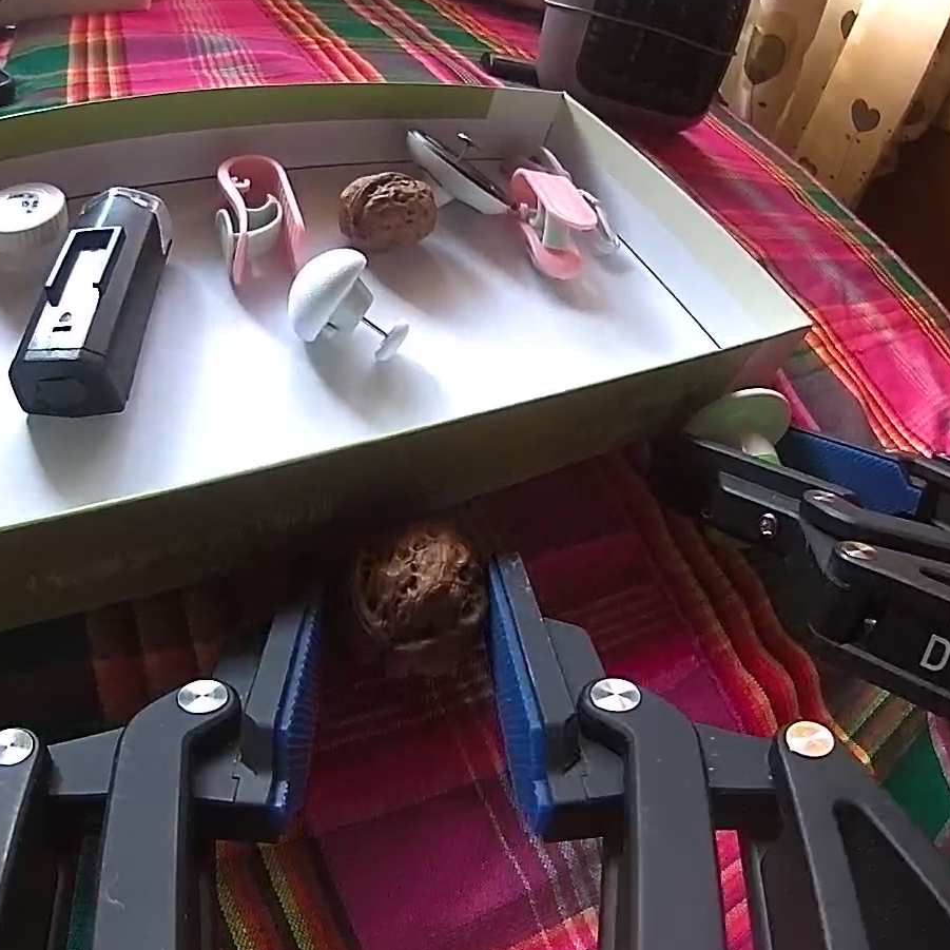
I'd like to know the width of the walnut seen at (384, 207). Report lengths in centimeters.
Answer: 2.9
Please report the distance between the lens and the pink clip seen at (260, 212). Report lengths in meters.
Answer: 0.183
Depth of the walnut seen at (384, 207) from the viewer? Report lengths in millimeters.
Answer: 184
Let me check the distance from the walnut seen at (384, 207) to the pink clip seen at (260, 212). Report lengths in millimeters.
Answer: 37
